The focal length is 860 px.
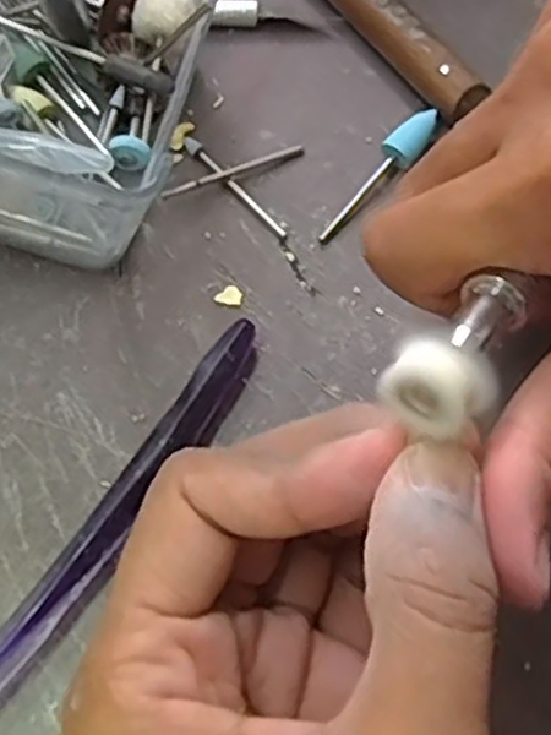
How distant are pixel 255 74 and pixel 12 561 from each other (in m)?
0.153

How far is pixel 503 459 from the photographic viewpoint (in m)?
0.158

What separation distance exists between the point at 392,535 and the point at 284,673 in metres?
0.048

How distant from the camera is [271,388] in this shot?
0.222 m

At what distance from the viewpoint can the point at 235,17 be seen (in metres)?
0.253

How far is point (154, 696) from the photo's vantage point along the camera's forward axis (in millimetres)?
147

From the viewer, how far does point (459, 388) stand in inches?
5.68

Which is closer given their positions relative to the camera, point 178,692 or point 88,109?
point 178,692

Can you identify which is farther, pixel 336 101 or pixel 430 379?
pixel 336 101

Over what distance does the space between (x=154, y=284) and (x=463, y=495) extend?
4.38 inches

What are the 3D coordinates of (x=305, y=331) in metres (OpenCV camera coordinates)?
(0.008, -0.010, 0.227)

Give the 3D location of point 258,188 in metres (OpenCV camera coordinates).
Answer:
(-0.005, -0.052, 0.240)

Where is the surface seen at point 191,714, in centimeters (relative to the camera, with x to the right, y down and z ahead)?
(-1.4, 5.5, 14.7)

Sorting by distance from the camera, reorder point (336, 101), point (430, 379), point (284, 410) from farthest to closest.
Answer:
point (336, 101), point (284, 410), point (430, 379)

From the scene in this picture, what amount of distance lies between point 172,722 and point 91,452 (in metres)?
0.083

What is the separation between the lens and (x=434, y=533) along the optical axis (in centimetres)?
14.1

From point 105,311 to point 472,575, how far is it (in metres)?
0.126

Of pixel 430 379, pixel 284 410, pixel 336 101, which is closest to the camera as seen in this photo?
pixel 430 379

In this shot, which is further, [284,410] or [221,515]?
[284,410]

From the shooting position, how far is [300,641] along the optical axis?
0.180 meters

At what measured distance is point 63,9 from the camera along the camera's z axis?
215mm

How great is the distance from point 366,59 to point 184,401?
12.3cm

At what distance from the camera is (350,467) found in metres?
0.152
